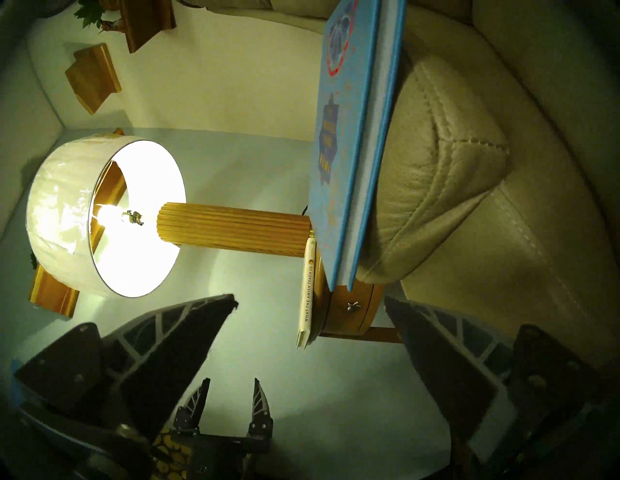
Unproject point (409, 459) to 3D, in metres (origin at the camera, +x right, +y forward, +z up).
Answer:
(0.373, 0.688, -0.816)

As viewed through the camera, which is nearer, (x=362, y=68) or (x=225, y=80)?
(x=362, y=68)

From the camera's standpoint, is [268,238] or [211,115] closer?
[268,238]

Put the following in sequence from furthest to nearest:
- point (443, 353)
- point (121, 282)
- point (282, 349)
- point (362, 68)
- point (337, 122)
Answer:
point (282, 349) → point (121, 282) → point (337, 122) → point (362, 68) → point (443, 353)

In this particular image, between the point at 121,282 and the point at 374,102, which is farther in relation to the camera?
the point at 121,282

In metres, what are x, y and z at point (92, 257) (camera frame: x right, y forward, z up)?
(-0.470, 0.449, -0.047)

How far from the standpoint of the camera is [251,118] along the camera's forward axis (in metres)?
1.268

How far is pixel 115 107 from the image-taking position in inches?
47.53

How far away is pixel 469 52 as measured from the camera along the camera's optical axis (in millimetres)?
189

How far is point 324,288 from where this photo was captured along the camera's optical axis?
42.1 cm

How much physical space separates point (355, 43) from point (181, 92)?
1390 millimetres

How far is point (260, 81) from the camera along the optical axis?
107.2 centimetres

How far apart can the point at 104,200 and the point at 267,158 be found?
0.845 meters

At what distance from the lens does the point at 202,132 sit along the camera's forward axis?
134.8cm

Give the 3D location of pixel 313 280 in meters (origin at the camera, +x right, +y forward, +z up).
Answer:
(0.014, 0.433, -0.083)

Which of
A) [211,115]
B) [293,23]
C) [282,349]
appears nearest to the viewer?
[293,23]

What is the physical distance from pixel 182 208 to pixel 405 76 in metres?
0.640

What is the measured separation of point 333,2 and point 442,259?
0.481m

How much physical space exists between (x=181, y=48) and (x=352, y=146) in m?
1.283

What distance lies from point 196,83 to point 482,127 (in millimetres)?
1388

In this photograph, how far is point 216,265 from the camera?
0.968 meters

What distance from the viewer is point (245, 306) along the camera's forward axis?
0.902 m

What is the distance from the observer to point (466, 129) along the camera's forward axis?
0.314 feet
